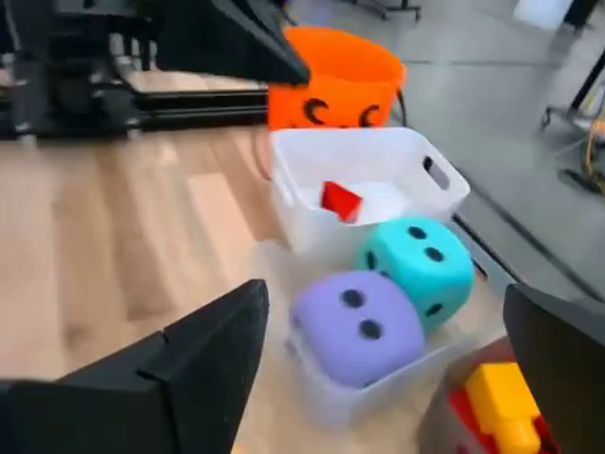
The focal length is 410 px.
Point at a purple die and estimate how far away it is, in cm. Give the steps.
Location: (356, 320)
Opposite edges: (331, 275), (385, 375)
Span in pixels = √((385 − 331)² + (375 − 275)²) = 114 px
True span ≈ 8.1 cm
Distance = focal length × true span / span in pixels = 410 × 8.1 / 114 = 29.1 cm
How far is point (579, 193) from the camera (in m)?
2.62
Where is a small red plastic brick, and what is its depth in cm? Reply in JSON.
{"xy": [342, 201], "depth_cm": 45.9}
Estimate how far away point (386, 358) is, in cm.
26.5
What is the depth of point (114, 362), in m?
0.06
